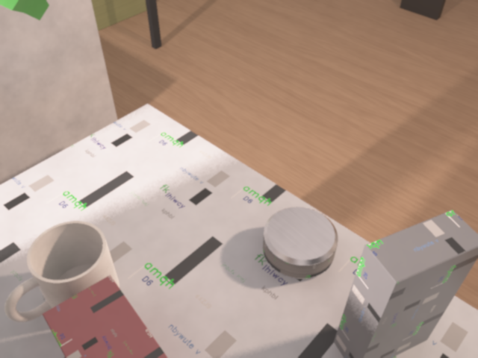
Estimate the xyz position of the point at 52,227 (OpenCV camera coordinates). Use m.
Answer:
(-0.192, 0.050, 0.483)

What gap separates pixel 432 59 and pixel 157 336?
2406 millimetres

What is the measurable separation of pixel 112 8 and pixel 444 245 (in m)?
2.664

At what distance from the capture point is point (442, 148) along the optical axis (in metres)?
1.959

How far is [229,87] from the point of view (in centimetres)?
226.8

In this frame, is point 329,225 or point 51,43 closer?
point 329,225

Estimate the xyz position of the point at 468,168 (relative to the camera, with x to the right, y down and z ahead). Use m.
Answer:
(0.918, -0.043, 1.872)

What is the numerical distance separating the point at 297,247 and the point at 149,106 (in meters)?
0.377

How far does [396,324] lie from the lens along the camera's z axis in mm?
403

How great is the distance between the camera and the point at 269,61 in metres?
2.442

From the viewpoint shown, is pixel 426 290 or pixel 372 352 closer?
pixel 426 290

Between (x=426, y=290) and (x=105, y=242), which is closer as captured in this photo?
(x=426, y=290)

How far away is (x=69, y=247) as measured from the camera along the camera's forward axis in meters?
0.512

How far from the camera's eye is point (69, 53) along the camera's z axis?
76.0 centimetres

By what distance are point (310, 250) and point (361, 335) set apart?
0.396 ft

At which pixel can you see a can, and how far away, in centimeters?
(299, 242), 52.4 centimeters

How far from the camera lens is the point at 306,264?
0.507 metres

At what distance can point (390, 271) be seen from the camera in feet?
1.132
